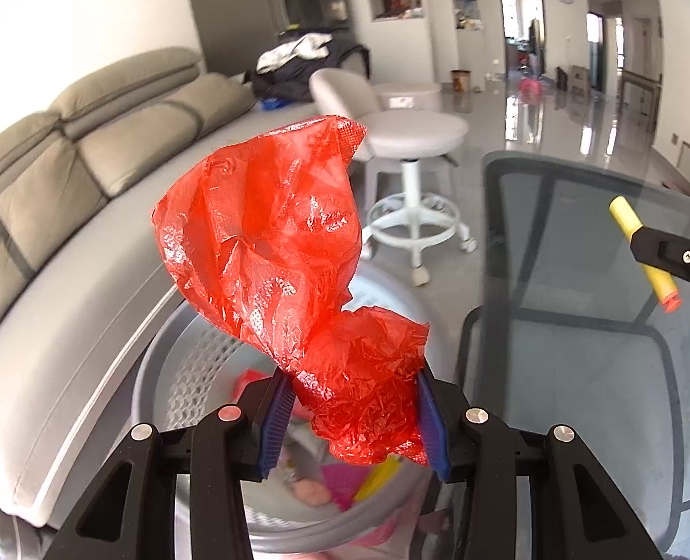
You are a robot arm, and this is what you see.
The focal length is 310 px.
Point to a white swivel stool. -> (418, 148)
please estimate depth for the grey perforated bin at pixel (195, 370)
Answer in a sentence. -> The image puts the grey perforated bin at pixel (195, 370) at a depth of 28.1 centimeters.
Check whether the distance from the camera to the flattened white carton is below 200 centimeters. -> I can't see the flattened white carton here.
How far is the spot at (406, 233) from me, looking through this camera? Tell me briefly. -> The spot at (406, 233) sits 93.6 centimeters from the camera.
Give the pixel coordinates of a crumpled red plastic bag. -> (279, 256)
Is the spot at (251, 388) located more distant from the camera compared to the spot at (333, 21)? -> Nope.
